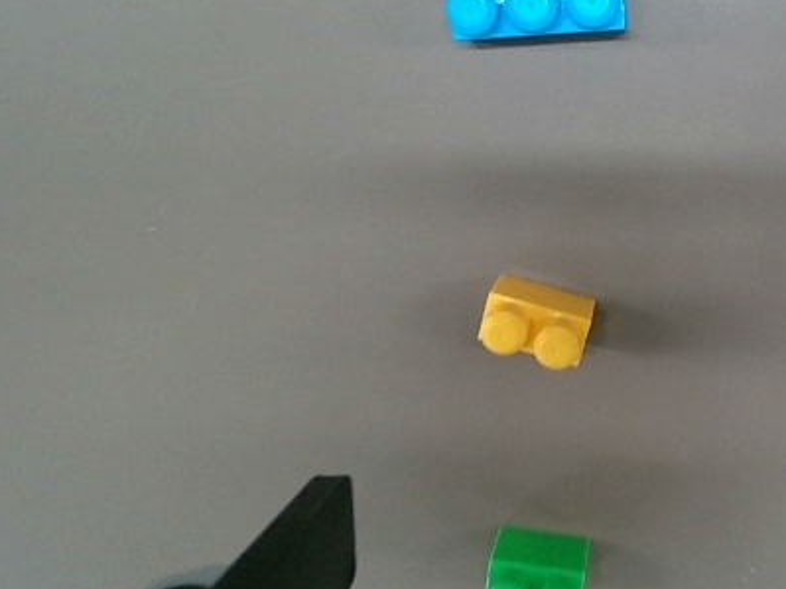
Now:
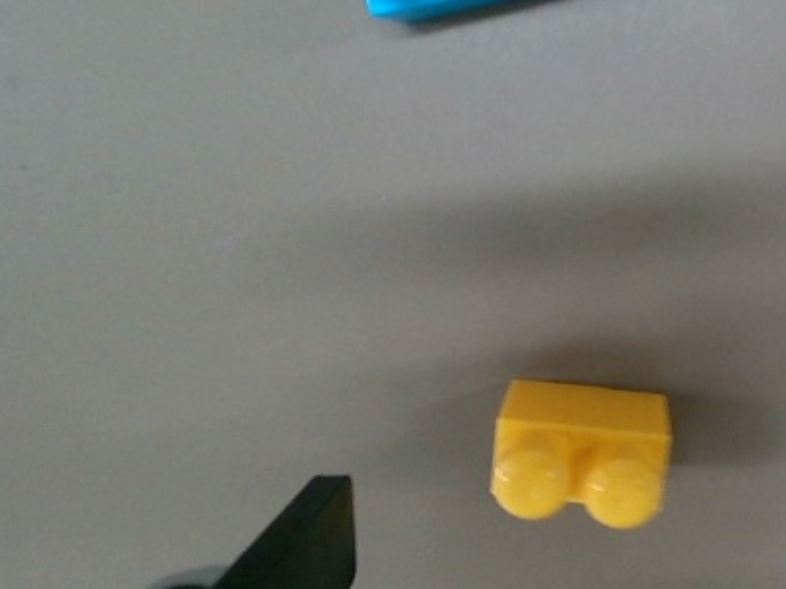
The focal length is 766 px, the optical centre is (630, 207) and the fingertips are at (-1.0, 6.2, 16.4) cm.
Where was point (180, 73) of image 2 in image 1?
[323, 49]
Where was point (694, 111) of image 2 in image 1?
[642, 122]
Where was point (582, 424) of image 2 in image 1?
[540, 305]
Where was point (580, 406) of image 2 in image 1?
[540, 295]
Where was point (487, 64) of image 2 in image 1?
[517, 75]
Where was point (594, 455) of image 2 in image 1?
[544, 324]
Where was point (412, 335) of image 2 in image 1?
[442, 235]
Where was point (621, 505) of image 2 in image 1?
[554, 353]
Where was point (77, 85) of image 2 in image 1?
[258, 45]
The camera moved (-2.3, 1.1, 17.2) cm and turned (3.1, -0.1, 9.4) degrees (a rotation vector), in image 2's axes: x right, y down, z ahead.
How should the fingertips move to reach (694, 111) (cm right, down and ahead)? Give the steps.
Same point in image 1: (642, 122)
Lens distortion: small
Corrected for the turn = (642, 122) rotated by (-3.1, 0.1, -9.4) degrees = (633, 163)
Shift in x = 633 - 694 = -61 px
Pixels from centre = 633 - 630 = 3 px
Depth = (focal length × move right - pixels from centre × move ahead) / shift = (766 × (-2.3) - 3 × 17.2) / (-61) = (-1761.8 - 51.6) / (-61) = -1813.4 / (-61) = 29.7 cm
Right of the camera = (x - centre x) × depth / focal length = (694 - 630) × 29.7 / 766 = 2.5 cm
Down from the camera = (y - centre y) × depth / focal length = (111 - 207) × 29.7 / 766 = -3.7 cm
From the fingertips = (right, down, depth) - fingertips = (2.5, -3.7, 29.7) - (-1.0, 6.2, 16.4) = (3.5, -9.9, 13.3) cm
Is that point where the fingertips would close? no
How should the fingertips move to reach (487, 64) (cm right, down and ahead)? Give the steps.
Same point in image 1: (517, 75)
Lens distortion: small
Corrected for the turn = (517, 75) rotated by (-3.1, 0.1, -9.4) degrees = (503, 137)
Shift in y = 137 - 64 = 73 px
Pixels from centre = 137 - 207 = -70 px
Depth = (focal length × move down - pixels from centre × move ahead) / shift = (766 × 1.1 - (-70) × 17.2) / 73 = (842.6 - (-1204)) / 73 = 2046.6 / 73 = 28.0 cm
Right of the camera = (x - centre x) × depth / focal length = (487 - 630) × 28.0 / 766 = -5.2 cm
Down from the camera = (y - centre y) × depth / focal length = (64 - 207) × 28.0 / 766 = -5.2 cm
From the fingertips = (right, down, depth) - fingertips = (-5.2, -5.2, 28.0) - (-1.0, 6.2, 16.4) = (-4.2, -11.4, 11.6) cm
Is that point where the fingertips would close? no
